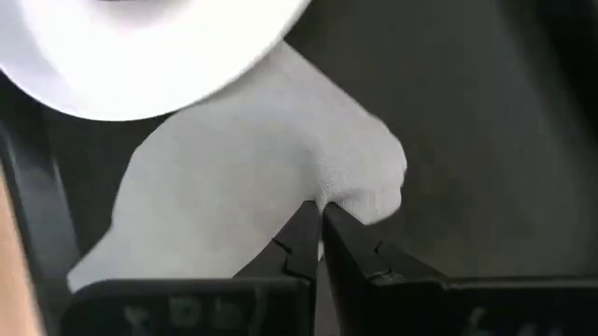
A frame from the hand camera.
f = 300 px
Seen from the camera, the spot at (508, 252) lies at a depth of 15.7 cm.
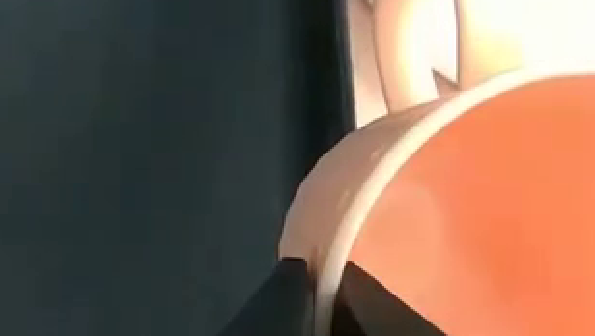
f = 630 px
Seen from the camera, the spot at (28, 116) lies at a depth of 28.6 cm.
